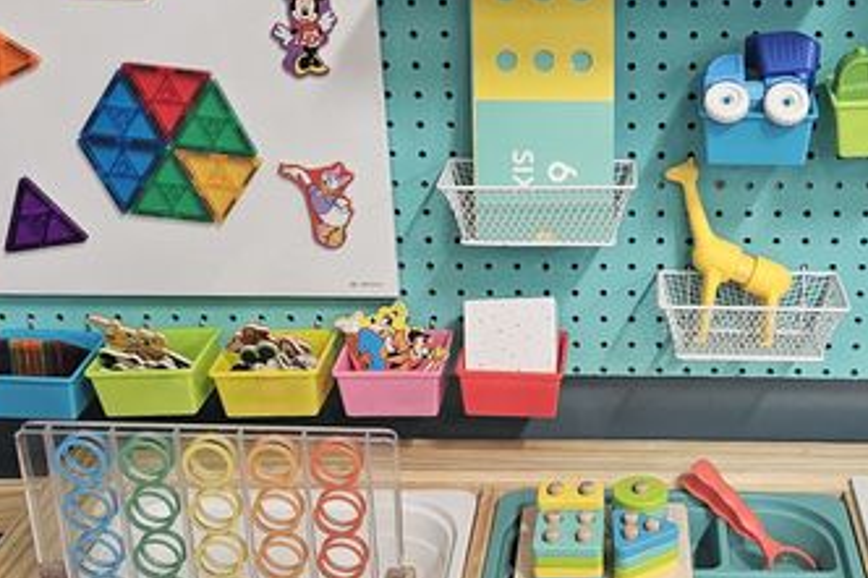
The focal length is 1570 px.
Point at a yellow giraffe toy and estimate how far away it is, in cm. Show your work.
Position in the image: (728, 260)
Edges: (670, 168), (772, 343)
Apparent size = √((772 - 670)² + (343 - 168)²) = 203 px
True size ≈ 16.4 cm
Distance = focal length · true size / apparent size = 1570 · 16.4 / 203 = 126.8 cm
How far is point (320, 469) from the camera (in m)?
1.17
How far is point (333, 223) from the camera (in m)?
1.28
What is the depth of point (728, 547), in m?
1.29
